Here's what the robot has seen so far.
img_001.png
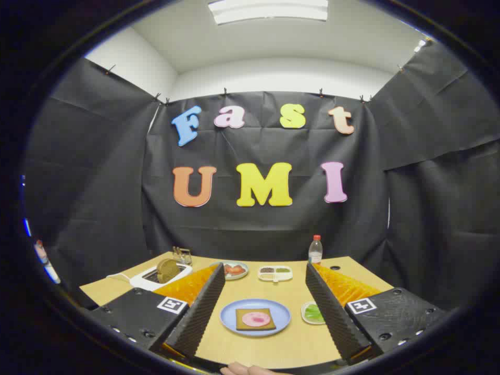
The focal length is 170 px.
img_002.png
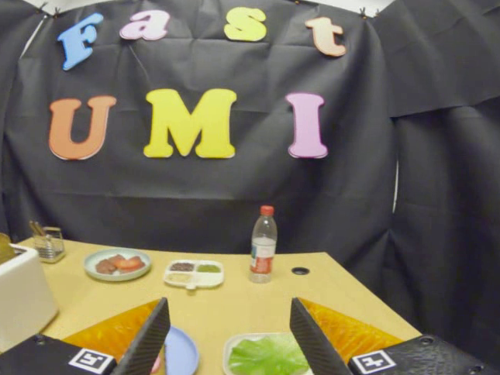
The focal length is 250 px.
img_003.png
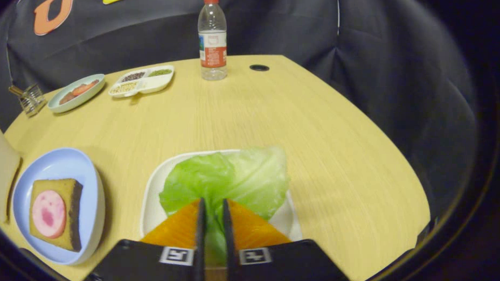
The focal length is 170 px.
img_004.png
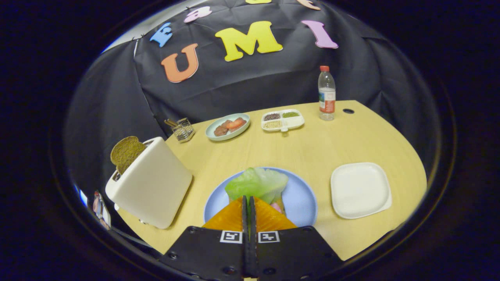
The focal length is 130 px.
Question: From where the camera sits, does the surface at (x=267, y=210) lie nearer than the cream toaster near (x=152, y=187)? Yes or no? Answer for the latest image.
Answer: Yes

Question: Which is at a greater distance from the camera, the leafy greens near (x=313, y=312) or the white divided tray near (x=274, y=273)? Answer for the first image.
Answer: The white divided tray

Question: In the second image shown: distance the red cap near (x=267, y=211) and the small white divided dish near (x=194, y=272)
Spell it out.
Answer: Twenty-seven centimetres

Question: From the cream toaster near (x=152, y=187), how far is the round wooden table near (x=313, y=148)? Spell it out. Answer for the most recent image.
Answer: Forty-one centimetres

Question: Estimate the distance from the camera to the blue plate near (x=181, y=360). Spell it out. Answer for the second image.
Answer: Twenty-seven centimetres

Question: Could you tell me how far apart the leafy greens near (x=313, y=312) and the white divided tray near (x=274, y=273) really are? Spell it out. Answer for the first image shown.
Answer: Thirty-four centimetres

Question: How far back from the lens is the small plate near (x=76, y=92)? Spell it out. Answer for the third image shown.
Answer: Twenty-nine centimetres

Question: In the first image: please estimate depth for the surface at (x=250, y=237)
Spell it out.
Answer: One hundred three centimetres

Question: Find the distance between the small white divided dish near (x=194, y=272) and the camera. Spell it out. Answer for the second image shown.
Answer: Sixty-three centimetres

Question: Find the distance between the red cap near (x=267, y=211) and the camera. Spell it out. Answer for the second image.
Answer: Sixty-two centimetres

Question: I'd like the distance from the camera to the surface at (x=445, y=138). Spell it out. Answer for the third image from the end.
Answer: Seventy-one centimetres

